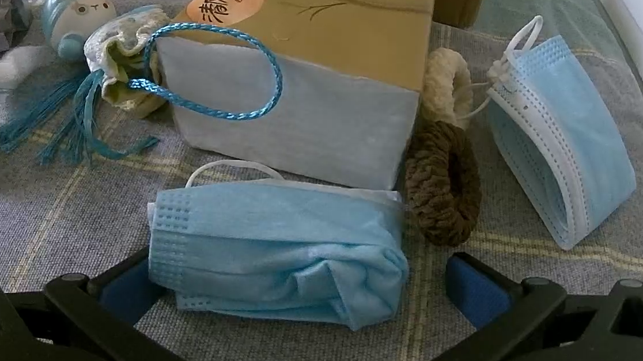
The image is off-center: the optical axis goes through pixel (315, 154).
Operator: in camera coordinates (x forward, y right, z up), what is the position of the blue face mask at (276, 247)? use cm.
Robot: (11.6, -0.9, -2.5)
